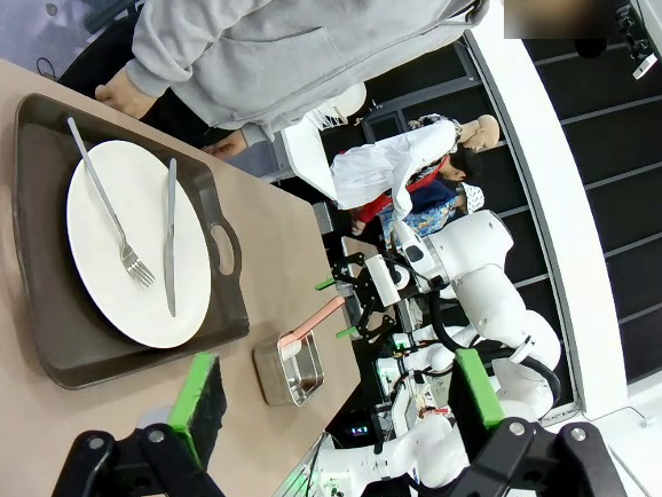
pixel (596, 344) to the tray at (36, 308) dist - 475 cm
true distance pixel (605, 83) to pixel (409, 392) - 419 cm
nearer of the tray at (36, 308) and pixel (417, 352) - the tray at (36, 308)
line length pixel (417, 352) to pixel (246, 462) - 174 cm
